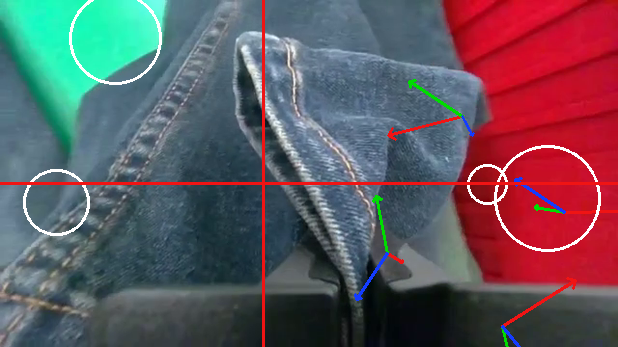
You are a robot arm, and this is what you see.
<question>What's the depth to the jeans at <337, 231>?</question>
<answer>7.5 cm</answer>
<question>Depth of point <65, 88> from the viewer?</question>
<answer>22.3 cm</answer>
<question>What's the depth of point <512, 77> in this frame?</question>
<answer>24.4 cm</answer>
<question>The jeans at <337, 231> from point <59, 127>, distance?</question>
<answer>23.9 cm</answer>
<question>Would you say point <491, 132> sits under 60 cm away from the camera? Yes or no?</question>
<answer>yes</answer>
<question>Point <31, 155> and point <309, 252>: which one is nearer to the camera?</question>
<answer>point <309, 252></answer>
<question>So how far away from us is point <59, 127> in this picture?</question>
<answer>22.0 cm</answer>
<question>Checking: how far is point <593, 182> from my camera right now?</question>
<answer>20.4 cm</answer>
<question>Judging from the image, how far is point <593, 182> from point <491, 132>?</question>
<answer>8.3 cm</answer>
